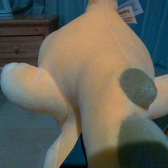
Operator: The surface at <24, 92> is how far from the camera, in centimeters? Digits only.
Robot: 11.1
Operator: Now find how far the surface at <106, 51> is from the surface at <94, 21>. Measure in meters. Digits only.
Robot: 0.058
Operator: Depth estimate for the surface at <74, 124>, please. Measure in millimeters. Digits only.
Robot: 118
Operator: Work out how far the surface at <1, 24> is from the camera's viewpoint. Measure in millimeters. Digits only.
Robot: 916
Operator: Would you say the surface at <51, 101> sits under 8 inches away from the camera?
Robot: Yes.
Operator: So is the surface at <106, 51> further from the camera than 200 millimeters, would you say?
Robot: No.
